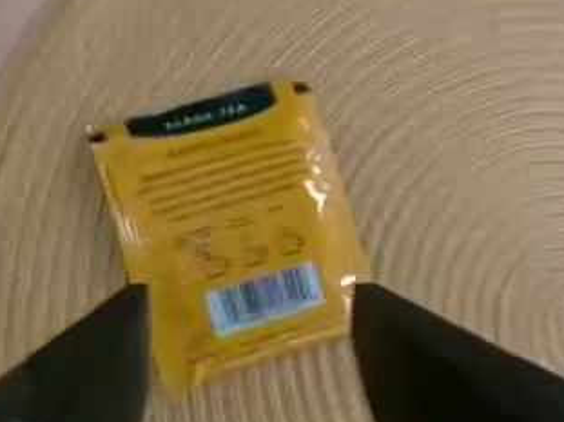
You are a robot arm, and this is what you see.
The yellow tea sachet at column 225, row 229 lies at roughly 16.1 centimeters from the camera.
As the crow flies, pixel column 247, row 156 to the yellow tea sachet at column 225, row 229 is 2.1 centimeters.
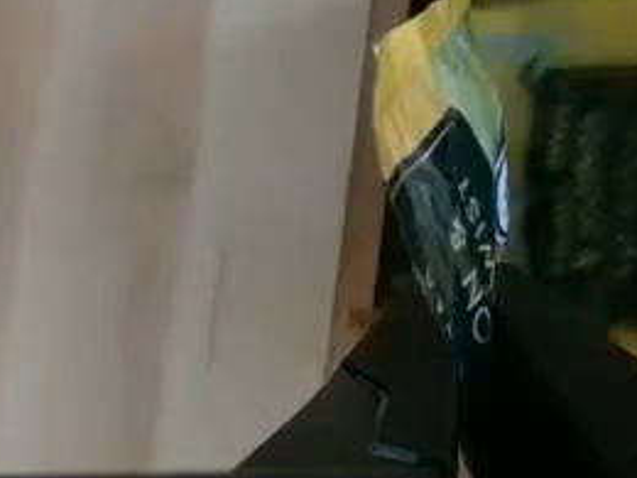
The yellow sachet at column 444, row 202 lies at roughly 9.0 centimeters from the camera.
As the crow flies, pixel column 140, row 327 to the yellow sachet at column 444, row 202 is 14.6 centimeters.
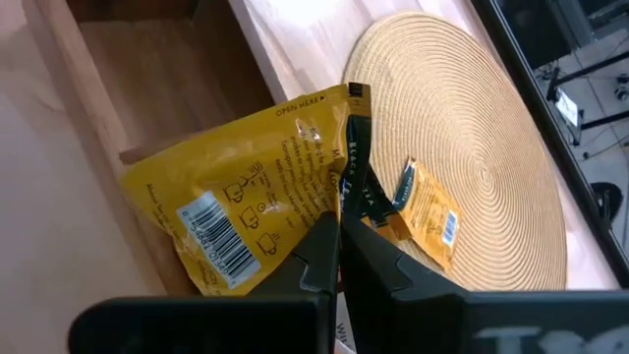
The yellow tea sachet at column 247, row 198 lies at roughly 10.7 centimeters from the camera.
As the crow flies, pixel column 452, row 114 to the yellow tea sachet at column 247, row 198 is 27.9 centimeters.
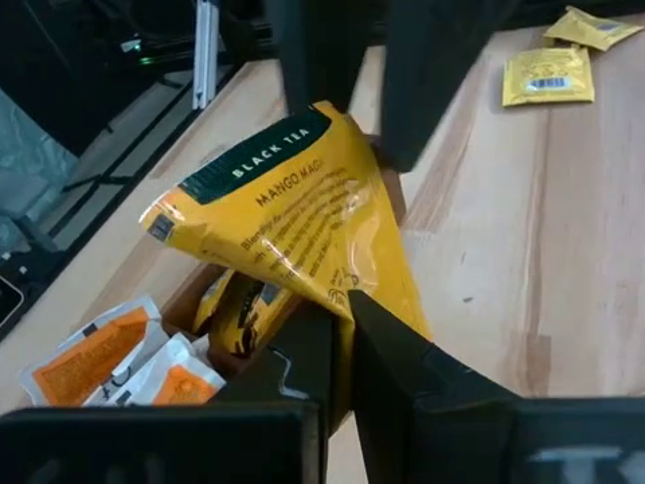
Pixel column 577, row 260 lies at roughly 25.1 centimeters from the camera.
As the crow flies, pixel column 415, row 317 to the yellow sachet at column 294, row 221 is 4.5 centimeters.
